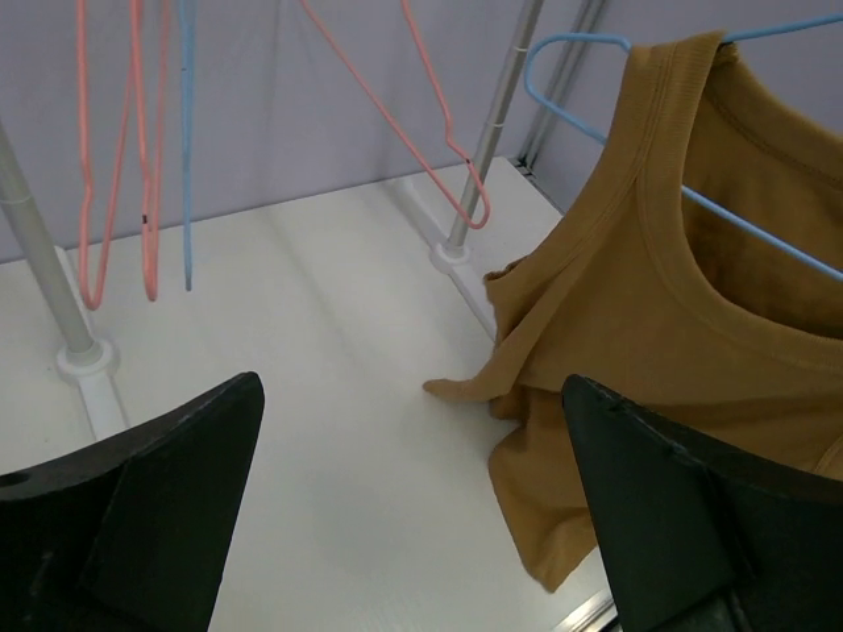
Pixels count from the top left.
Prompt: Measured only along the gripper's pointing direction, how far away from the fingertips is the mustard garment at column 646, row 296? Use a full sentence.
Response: Along the gripper's pointing direction, the mustard garment at column 646, row 296 lies ahead of the fingertips by 5.7 inches.

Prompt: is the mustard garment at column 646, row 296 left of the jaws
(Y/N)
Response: N

